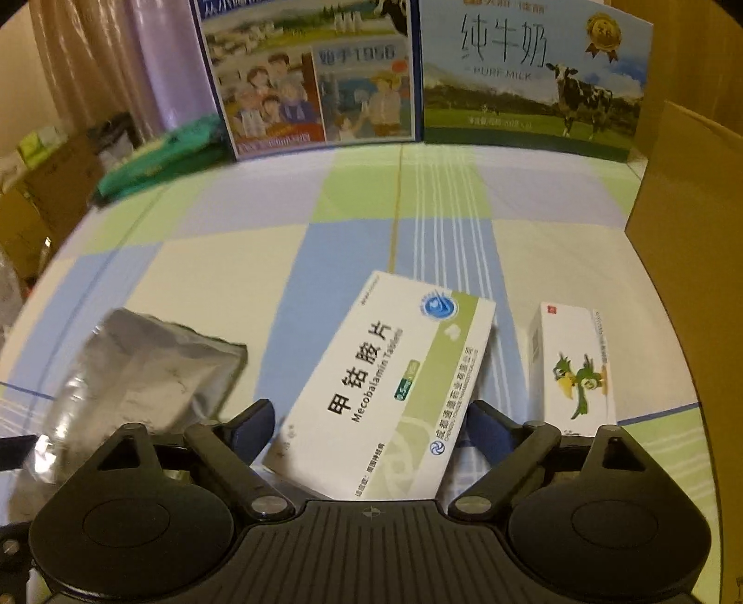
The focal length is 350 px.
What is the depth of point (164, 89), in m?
0.964
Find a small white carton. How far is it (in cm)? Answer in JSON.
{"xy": [372, 426], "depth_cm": 12.1}
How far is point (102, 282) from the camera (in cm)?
25.5
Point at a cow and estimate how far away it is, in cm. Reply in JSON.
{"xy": [576, 93], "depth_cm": 26.6}
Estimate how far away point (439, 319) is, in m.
0.146
